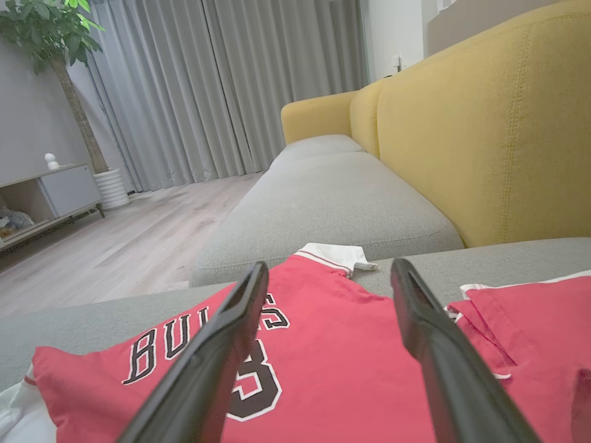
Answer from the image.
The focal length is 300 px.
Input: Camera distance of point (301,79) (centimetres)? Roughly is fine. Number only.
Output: 336
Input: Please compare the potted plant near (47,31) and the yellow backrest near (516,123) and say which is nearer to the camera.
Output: yellow backrest
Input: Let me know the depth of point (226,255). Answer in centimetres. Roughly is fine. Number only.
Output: 61
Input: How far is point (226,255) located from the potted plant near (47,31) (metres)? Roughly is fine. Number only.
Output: 3.09
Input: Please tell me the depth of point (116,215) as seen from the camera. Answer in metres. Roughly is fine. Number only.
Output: 2.87
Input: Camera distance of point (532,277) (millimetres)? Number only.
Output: 295
